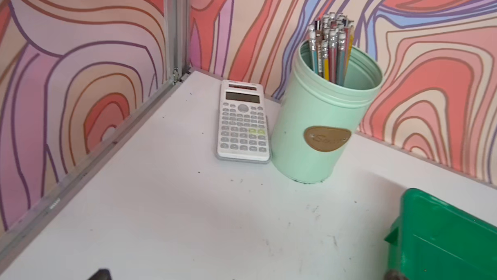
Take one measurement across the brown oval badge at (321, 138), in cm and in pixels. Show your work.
Real size ≈ 5.3 cm
Edges: (304, 137), (347, 141)
Size in pixels = √((347 - 304)² + (141 - 137)²) = 43 px
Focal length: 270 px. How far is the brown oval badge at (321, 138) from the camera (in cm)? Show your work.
Depth = focal length · real size / size in pixels = 270 · 5.3 / 43 = 33.3 cm
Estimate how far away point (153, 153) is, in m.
0.39
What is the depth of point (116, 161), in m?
0.36
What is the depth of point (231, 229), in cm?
32.8
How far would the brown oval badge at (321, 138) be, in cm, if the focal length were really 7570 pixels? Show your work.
Depth = focal length · real size / size in pixels = 7570 · 5.3 / 43 = 933.0 cm
